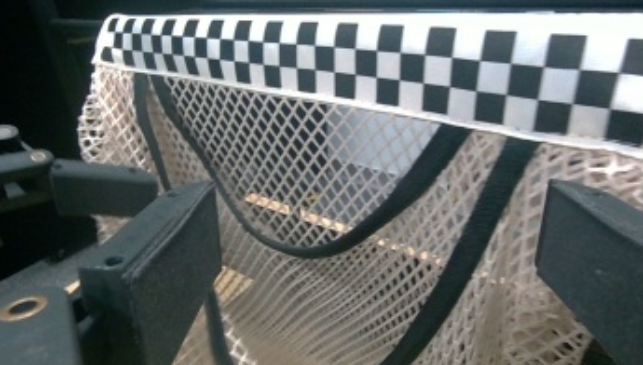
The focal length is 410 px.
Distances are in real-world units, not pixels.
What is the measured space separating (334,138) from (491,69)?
0.060 metres

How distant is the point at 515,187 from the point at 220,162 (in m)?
0.131

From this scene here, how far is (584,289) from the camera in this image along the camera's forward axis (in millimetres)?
75

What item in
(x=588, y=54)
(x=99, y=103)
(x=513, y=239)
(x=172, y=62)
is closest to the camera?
(x=588, y=54)

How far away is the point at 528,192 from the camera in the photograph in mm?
108

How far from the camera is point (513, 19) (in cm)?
10.3

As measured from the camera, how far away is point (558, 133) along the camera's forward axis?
0.100 m

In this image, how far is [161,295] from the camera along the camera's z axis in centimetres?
7.1

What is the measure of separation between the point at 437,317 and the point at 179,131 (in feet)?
0.478

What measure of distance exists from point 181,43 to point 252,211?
0.081m

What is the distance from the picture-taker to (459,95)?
114mm

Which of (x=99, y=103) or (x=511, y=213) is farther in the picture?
(x=99, y=103)

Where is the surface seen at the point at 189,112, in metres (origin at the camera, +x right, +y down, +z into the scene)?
(-0.062, -0.033, 0.195)

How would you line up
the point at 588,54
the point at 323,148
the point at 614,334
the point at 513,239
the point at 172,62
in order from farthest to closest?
the point at 172,62 > the point at 323,148 > the point at 513,239 > the point at 588,54 > the point at 614,334

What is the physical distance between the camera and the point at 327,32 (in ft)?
0.448

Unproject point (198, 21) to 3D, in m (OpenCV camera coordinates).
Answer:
(-0.053, -0.069, 0.175)

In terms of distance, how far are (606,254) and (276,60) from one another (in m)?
0.120

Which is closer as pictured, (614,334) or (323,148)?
(614,334)

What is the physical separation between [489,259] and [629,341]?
0.055 metres

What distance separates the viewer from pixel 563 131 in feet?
0.324

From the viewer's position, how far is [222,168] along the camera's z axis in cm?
19.3

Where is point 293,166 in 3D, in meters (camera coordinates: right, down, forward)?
(-0.011, -0.007, 0.167)

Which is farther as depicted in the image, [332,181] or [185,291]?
[332,181]
